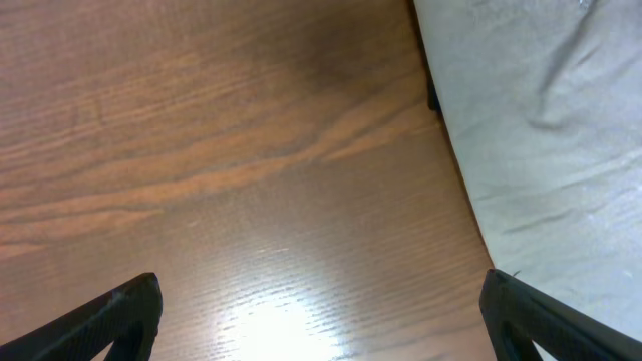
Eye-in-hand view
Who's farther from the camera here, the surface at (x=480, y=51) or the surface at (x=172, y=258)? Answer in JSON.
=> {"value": "surface at (x=172, y=258)"}
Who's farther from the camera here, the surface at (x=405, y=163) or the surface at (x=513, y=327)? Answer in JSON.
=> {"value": "surface at (x=405, y=163)"}
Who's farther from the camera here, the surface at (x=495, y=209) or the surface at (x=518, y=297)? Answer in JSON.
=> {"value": "surface at (x=495, y=209)"}
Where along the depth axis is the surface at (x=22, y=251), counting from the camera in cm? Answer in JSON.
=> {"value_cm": 27.1}
